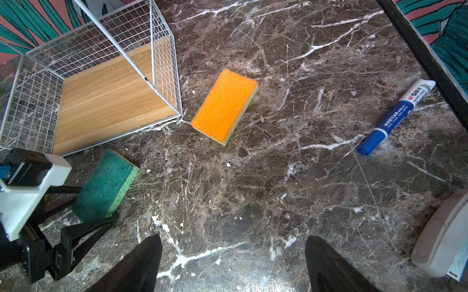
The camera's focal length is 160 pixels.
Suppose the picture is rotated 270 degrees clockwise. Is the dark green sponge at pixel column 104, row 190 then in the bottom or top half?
bottom

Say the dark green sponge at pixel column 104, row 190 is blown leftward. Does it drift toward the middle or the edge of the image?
the edge

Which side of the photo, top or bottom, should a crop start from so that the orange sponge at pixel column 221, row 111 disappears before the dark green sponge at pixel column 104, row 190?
top

